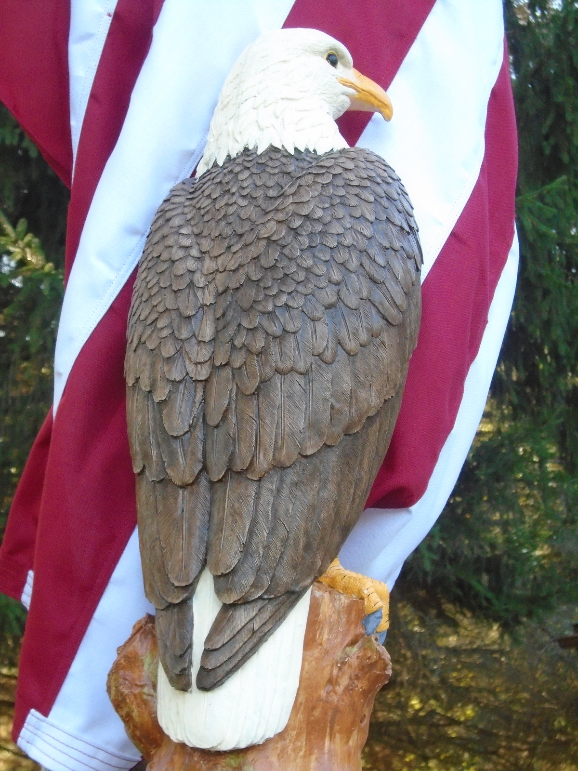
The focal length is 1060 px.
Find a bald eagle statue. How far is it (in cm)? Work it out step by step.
Location: (266, 380)
Opposite edges: (212, 747), (309, 29)
Size in pixels = √((309 − 212)² + (747 − 29)²) = 725 px
Real size ≈ 62.0 cm
Depth = focal length × real size / size in pixels = 1060 × 62.0 / 725 = 90.6 cm
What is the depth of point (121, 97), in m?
1.15
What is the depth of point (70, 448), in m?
1.09
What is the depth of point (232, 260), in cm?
93.5
